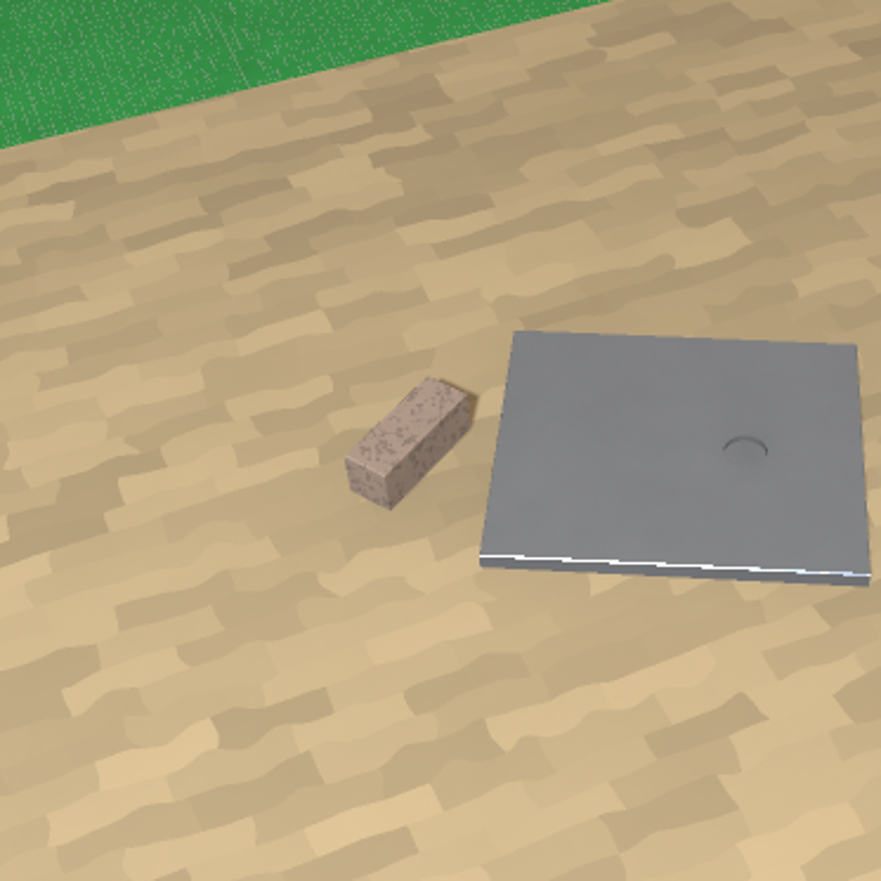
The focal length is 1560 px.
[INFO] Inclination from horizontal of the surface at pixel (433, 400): 0 degrees
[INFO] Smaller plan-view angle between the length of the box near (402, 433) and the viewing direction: 42 degrees
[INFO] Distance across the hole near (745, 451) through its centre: 2.0 cm
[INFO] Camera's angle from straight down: 44 degrees
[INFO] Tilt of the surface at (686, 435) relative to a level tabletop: 0 degrees
